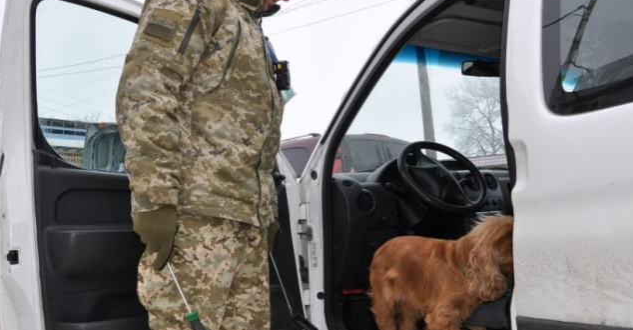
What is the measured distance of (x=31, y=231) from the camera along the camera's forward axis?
2102mm

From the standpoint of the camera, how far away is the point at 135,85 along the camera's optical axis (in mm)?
1794

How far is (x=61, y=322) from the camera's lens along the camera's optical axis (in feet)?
6.97

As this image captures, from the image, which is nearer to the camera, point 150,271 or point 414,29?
point 150,271

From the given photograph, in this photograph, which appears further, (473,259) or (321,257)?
(321,257)

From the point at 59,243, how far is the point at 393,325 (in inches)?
66.3

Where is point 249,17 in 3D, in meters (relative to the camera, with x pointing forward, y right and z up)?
(2.21, -0.26, 0.56)

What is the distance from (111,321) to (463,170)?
2.14 meters

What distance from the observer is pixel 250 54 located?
2.11 m

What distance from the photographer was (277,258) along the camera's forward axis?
2.82 meters

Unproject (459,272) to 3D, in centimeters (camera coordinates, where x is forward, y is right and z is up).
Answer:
(262, 65, -49)

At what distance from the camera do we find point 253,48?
2132 mm

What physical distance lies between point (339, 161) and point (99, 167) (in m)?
1.30

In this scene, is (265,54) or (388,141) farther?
(388,141)

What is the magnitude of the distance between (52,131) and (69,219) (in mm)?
372

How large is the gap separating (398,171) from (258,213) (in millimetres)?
1427

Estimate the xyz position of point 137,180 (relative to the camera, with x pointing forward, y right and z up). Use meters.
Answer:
(1.76, -0.54, -0.05)

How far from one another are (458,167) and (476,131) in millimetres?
269

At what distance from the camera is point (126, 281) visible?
7.48ft

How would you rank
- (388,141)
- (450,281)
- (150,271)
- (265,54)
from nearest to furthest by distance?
(150,271)
(265,54)
(450,281)
(388,141)

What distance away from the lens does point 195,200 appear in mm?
1899

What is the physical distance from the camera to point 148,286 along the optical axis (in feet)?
6.08

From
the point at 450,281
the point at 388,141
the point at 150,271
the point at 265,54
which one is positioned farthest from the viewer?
the point at 388,141
